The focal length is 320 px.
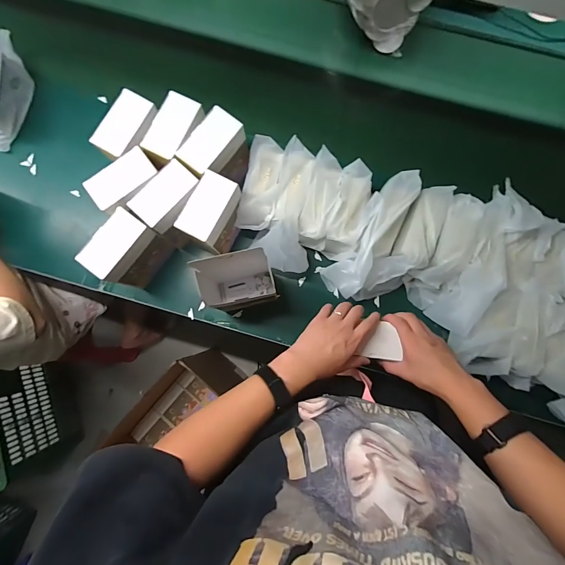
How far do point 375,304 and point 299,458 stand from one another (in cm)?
42.4

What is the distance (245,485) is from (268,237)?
1.422 ft

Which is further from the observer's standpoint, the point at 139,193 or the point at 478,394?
the point at 139,193

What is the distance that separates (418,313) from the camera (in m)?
0.692

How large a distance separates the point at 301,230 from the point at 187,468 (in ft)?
1.412

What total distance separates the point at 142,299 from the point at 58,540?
0.509 m

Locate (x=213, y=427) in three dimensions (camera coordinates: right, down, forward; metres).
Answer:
(-0.085, 0.178, 0.396)

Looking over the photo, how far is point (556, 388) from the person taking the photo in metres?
0.578

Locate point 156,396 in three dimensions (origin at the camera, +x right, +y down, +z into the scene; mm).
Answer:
(-438, 399, 1127)

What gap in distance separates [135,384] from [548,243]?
4.936ft

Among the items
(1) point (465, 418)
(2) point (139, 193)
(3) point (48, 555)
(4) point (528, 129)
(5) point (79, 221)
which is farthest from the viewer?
(4) point (528, 129)

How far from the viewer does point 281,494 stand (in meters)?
0.303

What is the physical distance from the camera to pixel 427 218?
0.622 metres

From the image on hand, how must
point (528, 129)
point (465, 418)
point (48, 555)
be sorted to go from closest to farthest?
point (48, 555) < point (465, 418) < point (528, 129)

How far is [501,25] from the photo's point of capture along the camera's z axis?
768mm

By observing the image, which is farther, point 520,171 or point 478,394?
point 520,171

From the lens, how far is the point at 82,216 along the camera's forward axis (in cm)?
74.6

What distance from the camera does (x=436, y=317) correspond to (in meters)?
0.633

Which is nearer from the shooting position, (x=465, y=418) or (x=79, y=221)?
(x=465, y=418)

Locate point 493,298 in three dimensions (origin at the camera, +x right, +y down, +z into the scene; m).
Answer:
(0.379, 0.028, 0.580)

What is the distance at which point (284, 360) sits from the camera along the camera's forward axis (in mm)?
464

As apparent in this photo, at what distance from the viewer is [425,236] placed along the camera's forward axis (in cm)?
61.9

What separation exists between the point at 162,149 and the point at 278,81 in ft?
1.503
